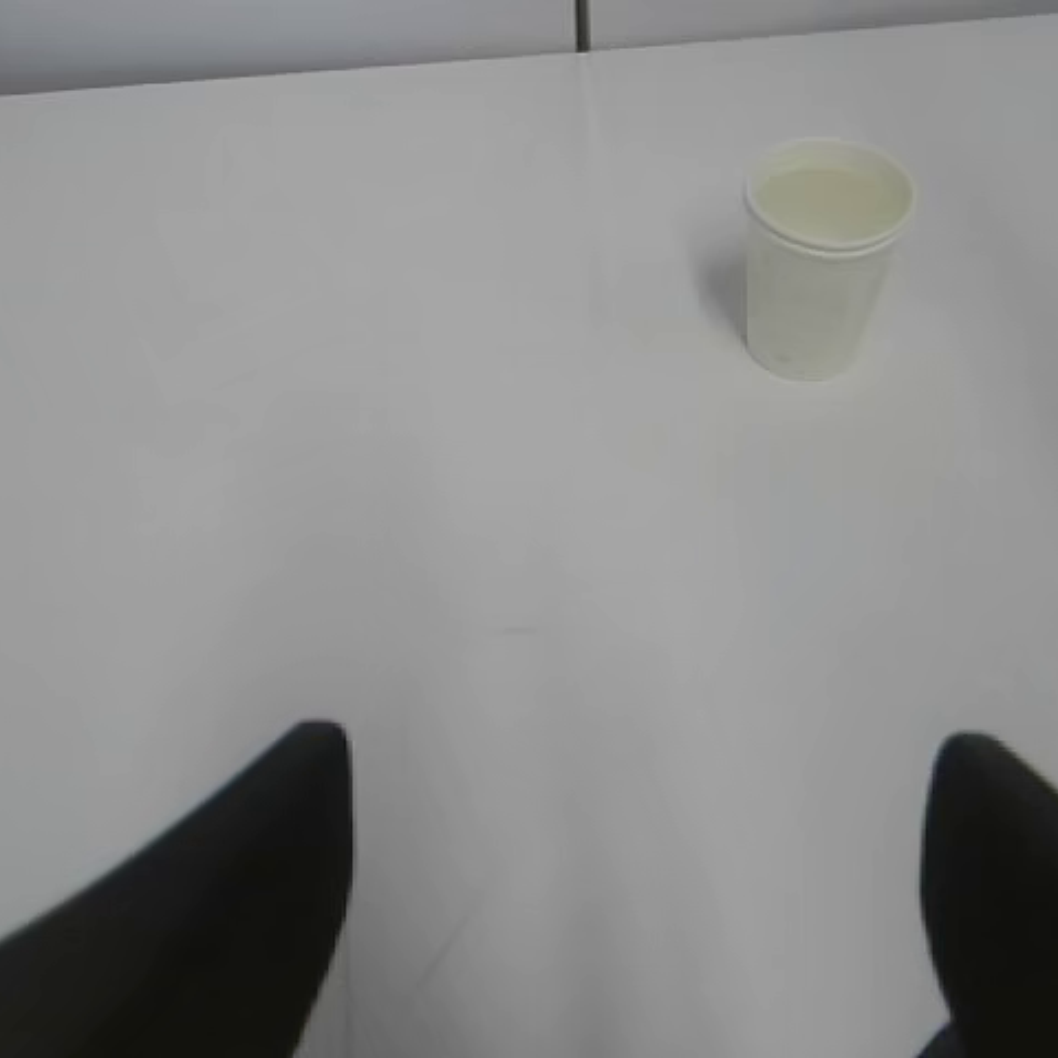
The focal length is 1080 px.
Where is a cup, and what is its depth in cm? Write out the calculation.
Location: (827, 199)
Edge pixels: (829, 139), (829, 375)
Size in pixels = 375 - 139 = 236 px
True size ≈ 10.1 cm
Distance from the camera = focal length × true size / size in pixels = 1080 × 10.1 / 236 = 46.2 cm
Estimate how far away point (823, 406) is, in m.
0.482
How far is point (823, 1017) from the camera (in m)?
0.321
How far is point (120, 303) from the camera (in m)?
0.523
